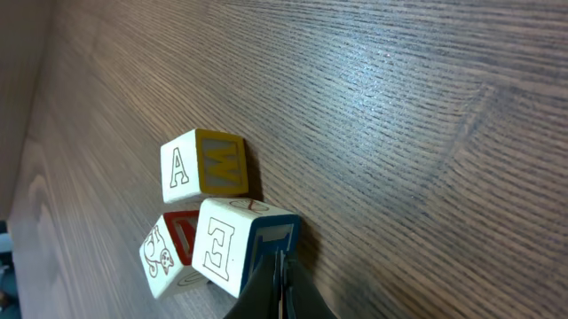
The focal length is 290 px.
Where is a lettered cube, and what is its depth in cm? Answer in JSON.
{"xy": [166, 248], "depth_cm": 13.1}
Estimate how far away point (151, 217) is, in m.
0.203
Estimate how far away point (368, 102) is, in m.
0.109
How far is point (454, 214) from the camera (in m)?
0.088
